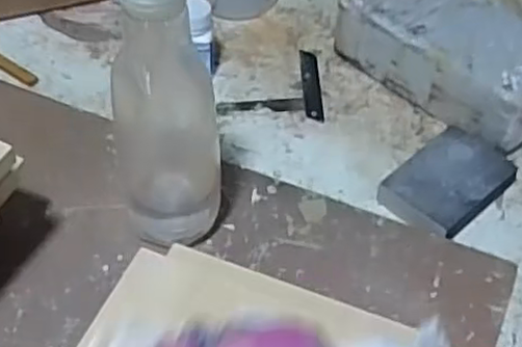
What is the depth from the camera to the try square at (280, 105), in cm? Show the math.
Edges: (216, 104), (324, 112)
True size across the line of sight ≈ 10.6 cm
Apparent size = √((324 − 216)² + (112 − 104)²) = 108 px
Focal length ≈ 700 px
Distance = focal length × true size / apparent size = 700 × 10.6 / 108 = 68.7 cm
